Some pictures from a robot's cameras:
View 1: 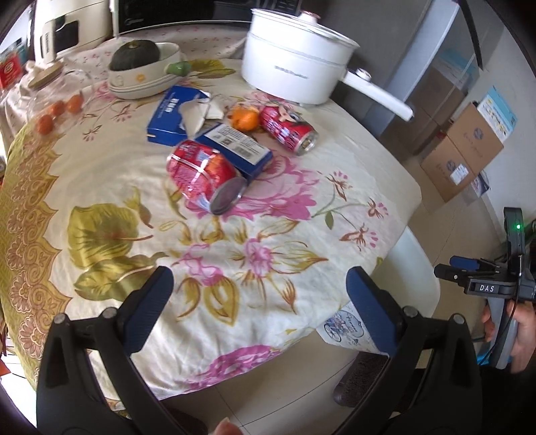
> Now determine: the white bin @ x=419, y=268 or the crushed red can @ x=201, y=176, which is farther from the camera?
The white bin.
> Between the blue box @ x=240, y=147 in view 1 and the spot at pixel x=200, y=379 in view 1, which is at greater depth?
The blue box @ x=240, y=147 in view 1.
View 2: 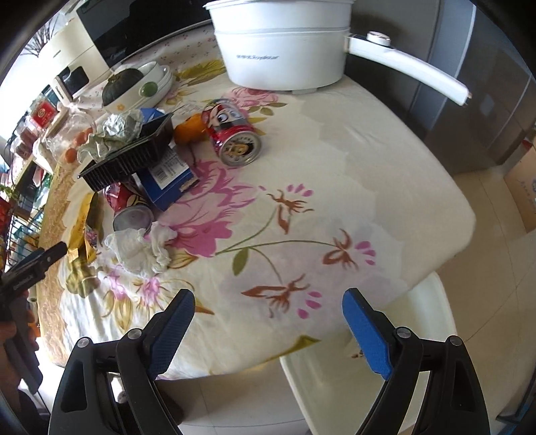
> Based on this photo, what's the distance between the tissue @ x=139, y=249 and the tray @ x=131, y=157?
9.3 centimetres.
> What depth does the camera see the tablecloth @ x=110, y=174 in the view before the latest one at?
21.8 centimetres.
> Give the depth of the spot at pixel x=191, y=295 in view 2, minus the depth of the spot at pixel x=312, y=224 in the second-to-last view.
-13.2 centimetres.
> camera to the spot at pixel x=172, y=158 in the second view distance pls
21.5 centimetres.
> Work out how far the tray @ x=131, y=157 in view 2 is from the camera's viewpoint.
16.2 centimetres.
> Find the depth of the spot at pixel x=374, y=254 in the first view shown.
23.8 centimetres.
